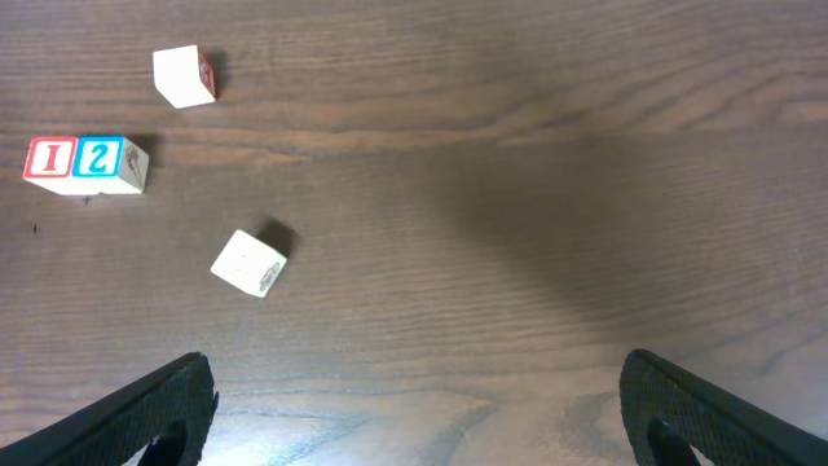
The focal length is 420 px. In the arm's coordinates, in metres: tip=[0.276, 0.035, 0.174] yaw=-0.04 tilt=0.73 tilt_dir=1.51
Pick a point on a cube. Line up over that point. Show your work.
Cube: pixel (249, 266)
Where the gripper would land: (406, 369)
Error right in the picture ≈ -0.097 m
Error up in the picture ≈ 0.060 m
Picture right, in the arm's axes = (cos(yaw), sin(yaw)) = (cos(-0.04), sin(-0.04)) = (0.999, -0.040)
Picture up, in the arm's axes = (-sin(yaw), cos(yaw)) = (0.040, 0.999)
Move = error right · picture right + error up · picture up = -0.097 · (0.999, -0.040) + 0.060 · (0.040, 0.999) = (-0.095, 0.064) m
New position = tip + move = (0.276, 0.035) + (-0.095, 0.064) = (0.181, 0.099) m
Length of the move = √((-0.095)² + 0.064²) = 0.115 m
Lined up to begin with (within 0.02 m)? 0.115 ≥ 0.02, so no
